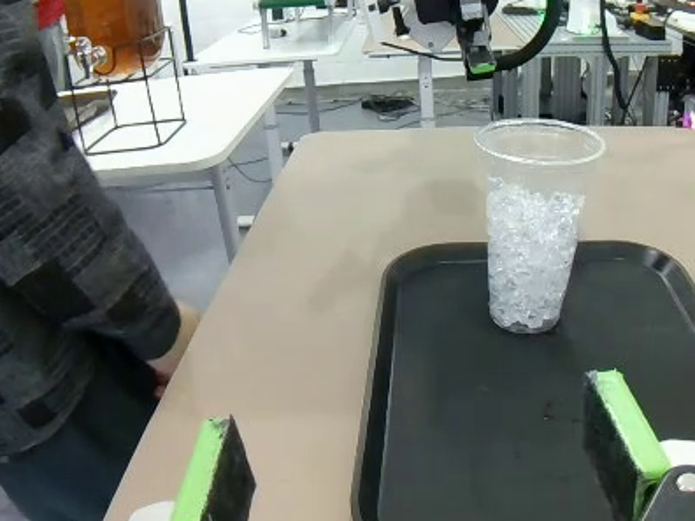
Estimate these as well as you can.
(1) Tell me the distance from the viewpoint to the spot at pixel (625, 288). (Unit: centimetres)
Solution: 50.5 cm.
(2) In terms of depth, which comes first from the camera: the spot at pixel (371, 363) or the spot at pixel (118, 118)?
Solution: The spot at pixel (371, 363).
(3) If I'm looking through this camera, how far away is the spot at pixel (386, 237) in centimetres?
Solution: 62.8 cm.
